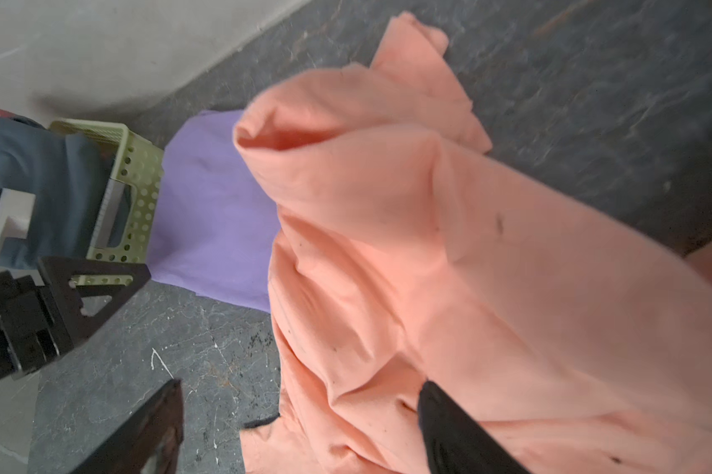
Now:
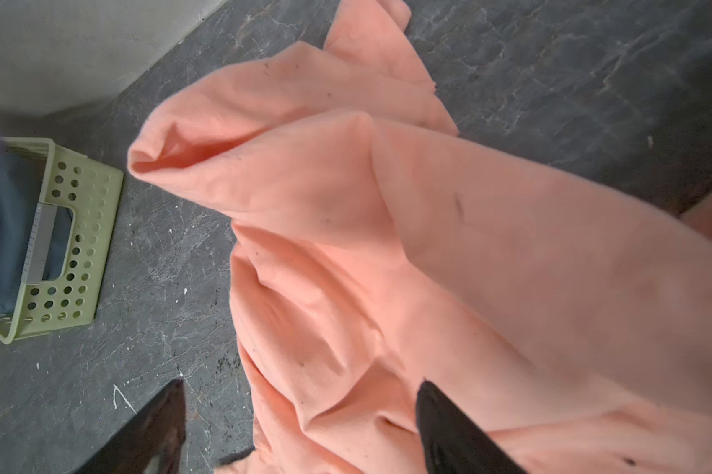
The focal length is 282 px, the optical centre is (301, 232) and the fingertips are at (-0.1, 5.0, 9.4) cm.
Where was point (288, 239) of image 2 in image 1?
[329, 235]
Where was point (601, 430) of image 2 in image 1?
[593, 430]
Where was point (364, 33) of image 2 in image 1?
[407, 60]
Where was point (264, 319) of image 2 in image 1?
[301, 305]
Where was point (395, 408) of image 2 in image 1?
[411, 394]
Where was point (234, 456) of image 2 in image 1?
[258, 422]
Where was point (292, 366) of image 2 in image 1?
[326, 350]
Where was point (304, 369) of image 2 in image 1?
[336, 354]
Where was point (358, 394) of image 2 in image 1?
[380, 379]
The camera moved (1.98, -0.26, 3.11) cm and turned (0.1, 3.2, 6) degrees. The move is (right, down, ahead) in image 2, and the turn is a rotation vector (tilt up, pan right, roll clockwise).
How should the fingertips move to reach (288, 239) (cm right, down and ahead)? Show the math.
In image 1: (329, 235)
Lens distortion: small
Without the rotation = (329, 235) rotated by (-0.1, -3.2, -6) degrees = (313, 233)
Disparity in x = 313 - 288 = 25 px
Pixels from centre = 313 - 301 = 12 px
Depth = (focal length · move right - pixels from centre · move ahead) / disparity = (282 · 1.98 - 12 · 3.11) / 25 = (558.36 - 37.32) / 25 = 521.04 / 25 = 20.8 cm
Right of the camera = (x - centre x) · depth / focal length = (288 - 301) · 20.8 / 282 = -1.0 cm
Down from the camera = (y - centre y) · depth / focal length = (239 - 232) · 20.8 / 282 = 0.5 cm
From the fingertips = (right, down, depth) - fingertips = (-1.0, 0.5, 20.8) - (-0.1, 5.0, 9.4) = (-0.9, -4.5, 11.4) cm
Would the fingertips close on that exact spot? no
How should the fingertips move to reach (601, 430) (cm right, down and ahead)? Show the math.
In image 1: (593, 430)
Lens distortion: small
Without the rotation = (593, 430) rotated by (-0.1, -3.2, -6) degrees = (580, 391)
Disparity in y = 391 - 430 = -39 px
Pixels from centre = 391 - 232 = 159 px
Depth = (focal length · move down - pixels from centre · move ahead) / disparity = (282 · (-0.26) - 159 · 3.11) / (-39) = (-73.32 - 494.49) / (-39) = -567.81 / (-39) = 14.6 cm
Right of the camera ≈ 15.6 cm
Down from the camera ≈ 9.6 cm
From the fingertips = (right, down, depth) - fingertips = (15.6, 9.6, 14.6) - (-0.1, 5.0, 9.4) = (15.7, 4.6, 5.2) cm
Would the fingertips close on that exact spot? no
